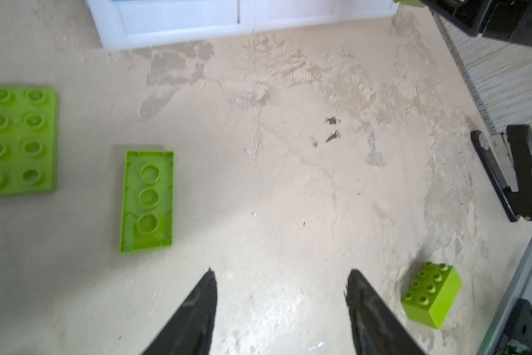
Operator: do i go right to grab the lime green lego @ (17,163)? Write 1 for yes and 0 for no.
Robot: 0
Operator: How far ahead of your fingertips is the lime green lego @ (17,163), counting only the way the gripper faces?
Robot: ~2.5 inches.
